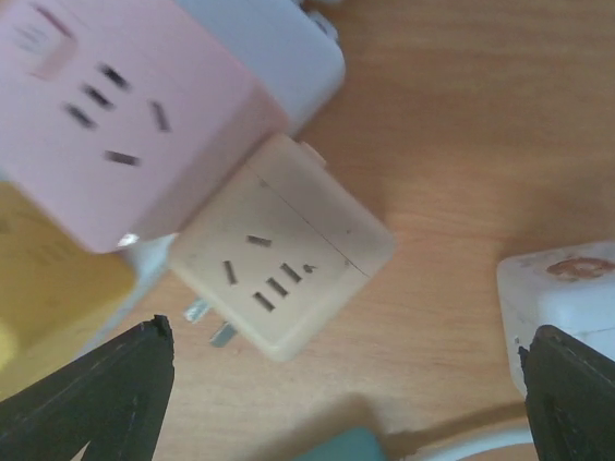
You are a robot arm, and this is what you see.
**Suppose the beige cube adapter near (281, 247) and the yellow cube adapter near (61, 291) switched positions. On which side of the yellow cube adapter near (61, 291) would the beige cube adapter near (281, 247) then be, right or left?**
left

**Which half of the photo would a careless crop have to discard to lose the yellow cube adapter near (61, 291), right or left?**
left

